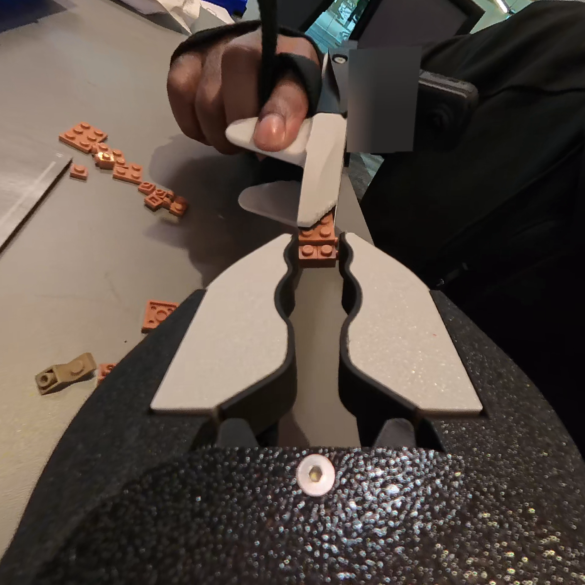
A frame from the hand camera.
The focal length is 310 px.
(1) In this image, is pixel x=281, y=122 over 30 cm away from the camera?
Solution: No.
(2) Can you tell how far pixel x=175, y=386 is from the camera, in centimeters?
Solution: Around 7.1 cm.
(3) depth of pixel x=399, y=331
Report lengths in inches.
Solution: Around 3.1 in.
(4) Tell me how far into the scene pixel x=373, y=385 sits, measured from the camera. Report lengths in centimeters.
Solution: About 6.7 cm.
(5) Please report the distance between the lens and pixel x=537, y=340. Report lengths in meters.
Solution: Looks like 0.217 m.
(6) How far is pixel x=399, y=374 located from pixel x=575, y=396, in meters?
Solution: Around 0.220 m.
